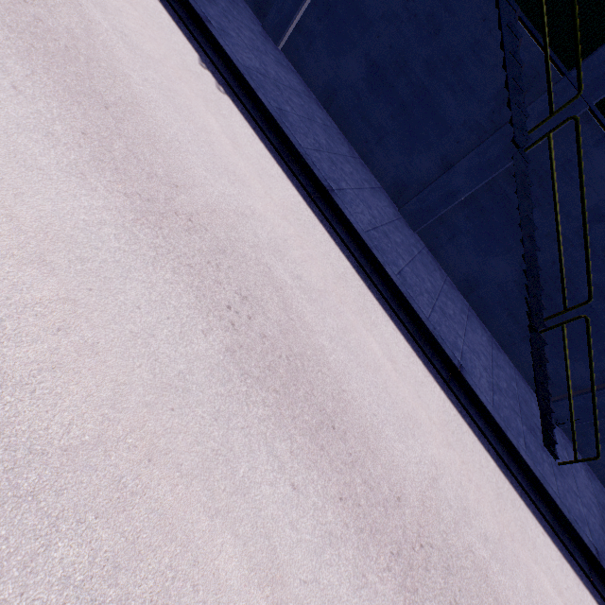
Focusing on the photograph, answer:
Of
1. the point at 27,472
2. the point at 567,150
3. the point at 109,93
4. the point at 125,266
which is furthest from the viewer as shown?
the point at 567,150

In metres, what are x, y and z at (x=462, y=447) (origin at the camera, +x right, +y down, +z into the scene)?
(2.99, 2.70, 5.64)

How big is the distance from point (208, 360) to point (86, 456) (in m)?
1.21

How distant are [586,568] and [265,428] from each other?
27.6ft

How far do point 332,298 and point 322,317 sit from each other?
0.59 meters

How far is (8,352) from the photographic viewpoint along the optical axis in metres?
2.09

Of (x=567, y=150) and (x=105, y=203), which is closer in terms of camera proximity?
(x=105, y=203)

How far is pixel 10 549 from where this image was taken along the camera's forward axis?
1.69m

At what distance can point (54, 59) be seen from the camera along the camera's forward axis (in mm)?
3734

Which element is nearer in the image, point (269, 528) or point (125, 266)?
point (269, 528)

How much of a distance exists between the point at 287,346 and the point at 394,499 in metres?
2.35

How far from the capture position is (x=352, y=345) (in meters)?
4.91

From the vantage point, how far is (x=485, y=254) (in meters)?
9.58

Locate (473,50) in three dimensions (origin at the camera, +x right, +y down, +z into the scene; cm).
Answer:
(462, -682, 819)

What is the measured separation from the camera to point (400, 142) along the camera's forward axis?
9.74 metres

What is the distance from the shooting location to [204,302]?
3398 mm

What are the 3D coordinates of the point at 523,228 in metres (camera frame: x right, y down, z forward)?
(4.94, -1.66, 6.77)

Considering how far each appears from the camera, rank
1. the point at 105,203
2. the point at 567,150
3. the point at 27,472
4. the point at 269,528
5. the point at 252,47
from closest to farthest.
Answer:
the point at 27,472 → the point at 269,528 → the point at 105,203 → the point at 567,150 → the point at 252,47

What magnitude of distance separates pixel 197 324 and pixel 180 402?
0.83 m

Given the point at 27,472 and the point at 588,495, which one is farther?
the point at 588,495

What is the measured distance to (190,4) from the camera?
7043 mm

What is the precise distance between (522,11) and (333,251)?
26.2ft

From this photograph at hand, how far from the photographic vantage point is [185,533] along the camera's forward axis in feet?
7.36
